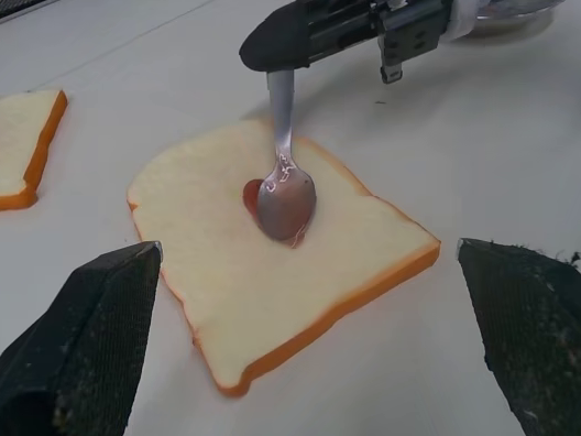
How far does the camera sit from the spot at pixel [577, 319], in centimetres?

6.5 centimetres

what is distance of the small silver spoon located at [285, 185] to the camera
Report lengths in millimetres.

210 millimetres

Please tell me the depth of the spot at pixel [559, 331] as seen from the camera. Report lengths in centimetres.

6.8 centimetres

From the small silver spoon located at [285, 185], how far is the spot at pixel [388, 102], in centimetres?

11.7 centimetres

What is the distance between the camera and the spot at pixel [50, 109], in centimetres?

27.9 centimetres

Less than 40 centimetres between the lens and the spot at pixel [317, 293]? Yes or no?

Yes

